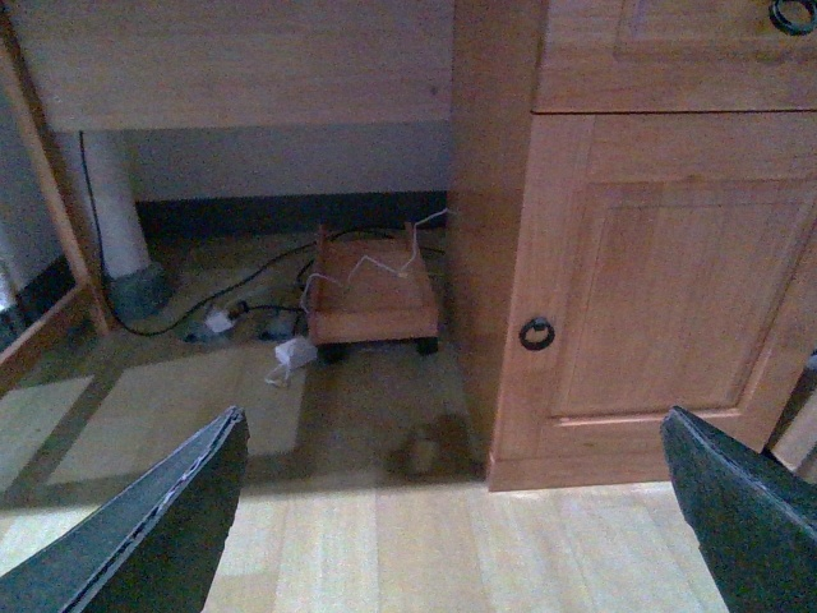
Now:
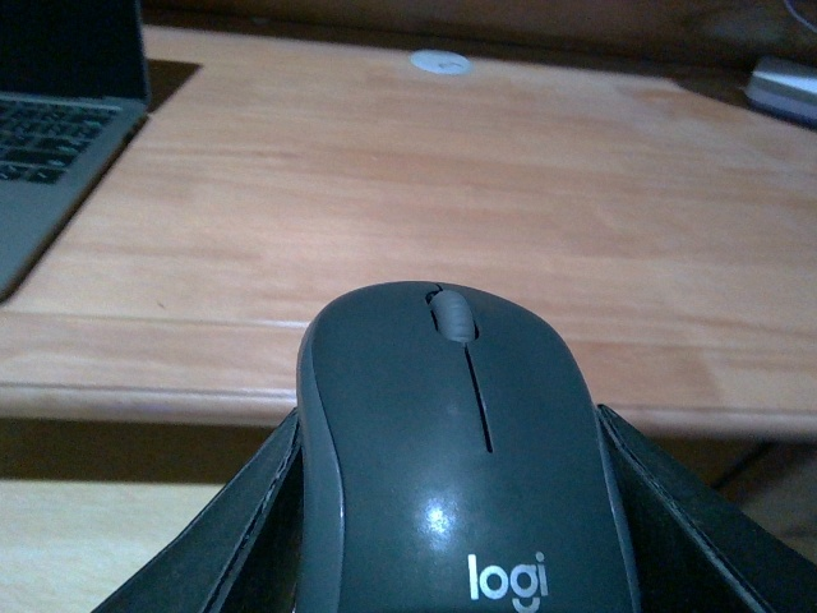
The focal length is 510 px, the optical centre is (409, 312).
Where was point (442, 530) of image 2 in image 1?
out of view
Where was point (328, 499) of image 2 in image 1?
moved
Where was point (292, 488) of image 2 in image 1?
on the gripper
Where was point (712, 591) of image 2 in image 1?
on the gripper
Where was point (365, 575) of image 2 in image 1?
out of view
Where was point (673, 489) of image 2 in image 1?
on the gripper
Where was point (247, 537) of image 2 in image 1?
on the gripper
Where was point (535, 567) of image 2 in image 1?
out of view
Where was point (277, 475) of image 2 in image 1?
on the gripper
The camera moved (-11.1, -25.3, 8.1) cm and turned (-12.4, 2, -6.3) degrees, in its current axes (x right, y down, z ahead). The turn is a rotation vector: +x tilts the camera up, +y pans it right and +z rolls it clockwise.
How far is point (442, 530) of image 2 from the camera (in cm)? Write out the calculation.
Match in image 1: out of view, so can't triangulate
Depth ≈ 7.0 cm
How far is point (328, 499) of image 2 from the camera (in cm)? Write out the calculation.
Match in image 1: it moved, so can't triangulate
Depth ≈ 7.4 cm
